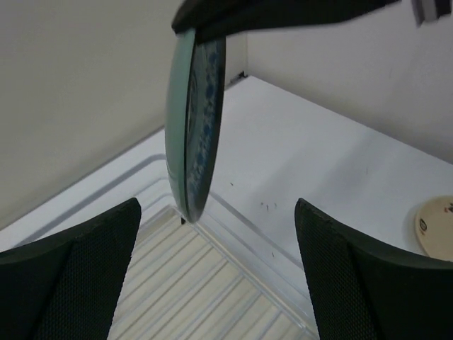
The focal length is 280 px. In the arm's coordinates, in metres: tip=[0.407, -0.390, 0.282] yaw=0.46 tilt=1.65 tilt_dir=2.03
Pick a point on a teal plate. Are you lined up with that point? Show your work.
Teal plate: pixel (181, 120)
Where the gripper would land, going straight down: (230, 330)
Gap right in the picture ≈ -0.013 m
Gap up in the picture ≈ 0.016 m
Picture right, in the arm's axes = (cos(yaw), sin(yaw)) = (cos(0.46), sin(0.46)) = (0.896, 0.444)
Picture up, in the arm's axes = (-sin(yaw), cos(yaw)) = (-0.444, 0.896)
Move = gap right · picture right + gap up · picture up = -0.013 · (0.896, 0.444) + 0.016 · (-0.444, 0.896) = (-0.019, 0.009) m
New position = tip + move = (0.407, -0.390) + (-0.019, 0.009) = (0.388, -0.381) m
Distance to move = √((-0.019)² + 0.009²) = 0.021 m
Lined up (within 0.02 m)? 0.021 ≥ 0.02, so no
